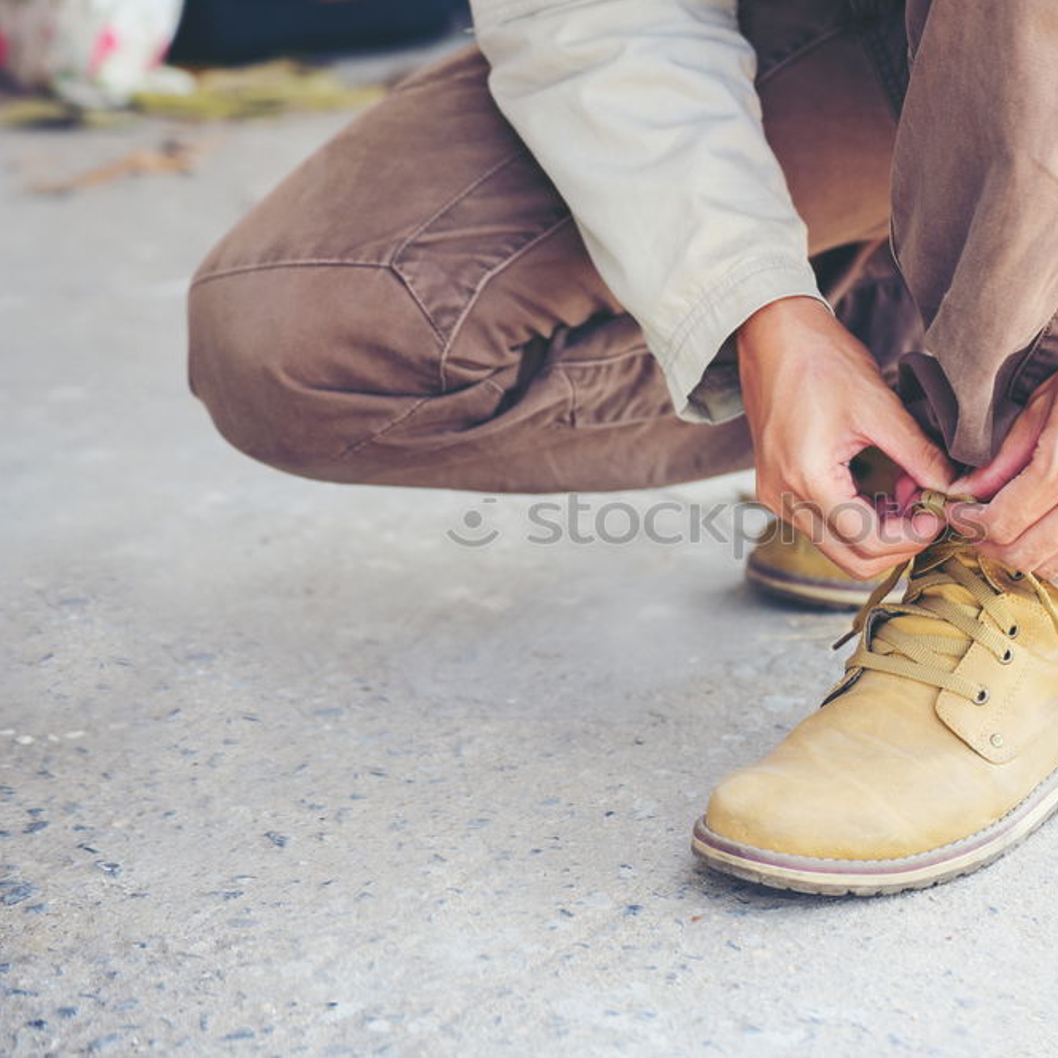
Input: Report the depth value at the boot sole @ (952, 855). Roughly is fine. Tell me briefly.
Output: It's about 113 cm away.
